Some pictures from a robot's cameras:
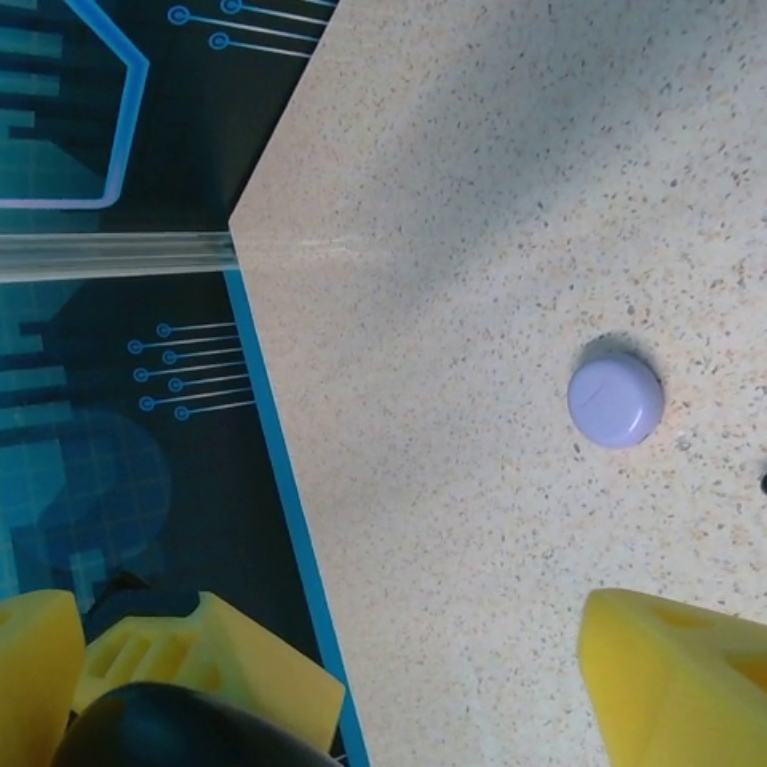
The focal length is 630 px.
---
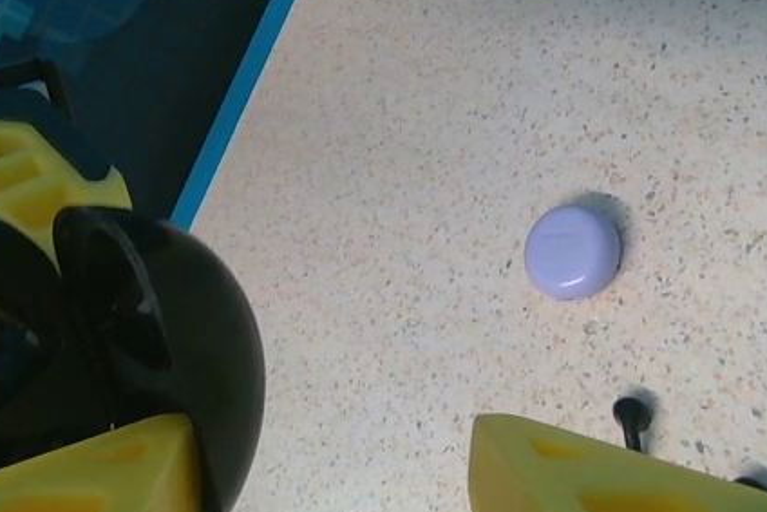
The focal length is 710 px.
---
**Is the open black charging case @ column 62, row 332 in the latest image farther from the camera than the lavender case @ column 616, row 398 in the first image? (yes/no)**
no

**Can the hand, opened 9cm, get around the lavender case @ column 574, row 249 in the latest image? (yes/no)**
yes

